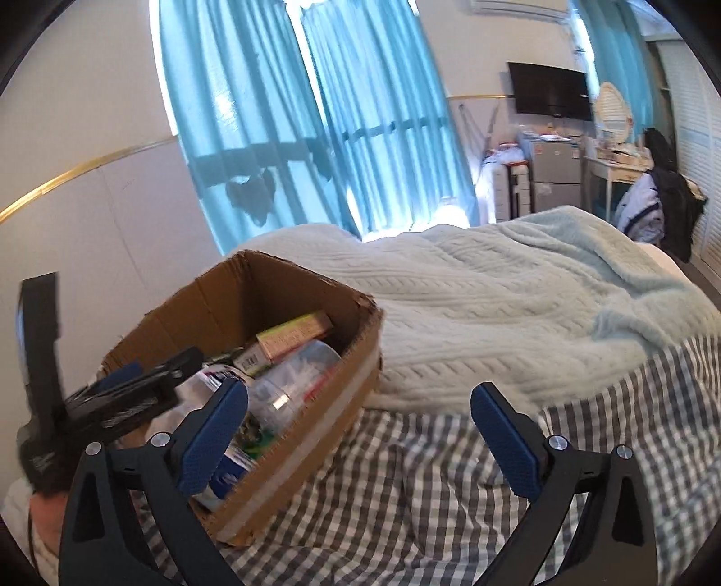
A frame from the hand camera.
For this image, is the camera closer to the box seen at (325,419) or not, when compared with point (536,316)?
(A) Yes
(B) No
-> (A) Yes
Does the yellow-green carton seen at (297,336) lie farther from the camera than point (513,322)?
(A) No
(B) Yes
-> (A) No
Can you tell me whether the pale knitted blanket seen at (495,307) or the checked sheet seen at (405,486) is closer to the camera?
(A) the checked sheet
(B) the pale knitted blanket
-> (A) the checked sheet
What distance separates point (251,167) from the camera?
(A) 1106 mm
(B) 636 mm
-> (A) 1106 mm
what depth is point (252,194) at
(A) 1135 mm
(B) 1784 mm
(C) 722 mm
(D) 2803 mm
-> (A) 1135 mm
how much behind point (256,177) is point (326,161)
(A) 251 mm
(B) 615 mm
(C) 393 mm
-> (B) 615 mm
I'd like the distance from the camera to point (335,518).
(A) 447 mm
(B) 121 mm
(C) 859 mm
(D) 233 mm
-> (D) 233 mm
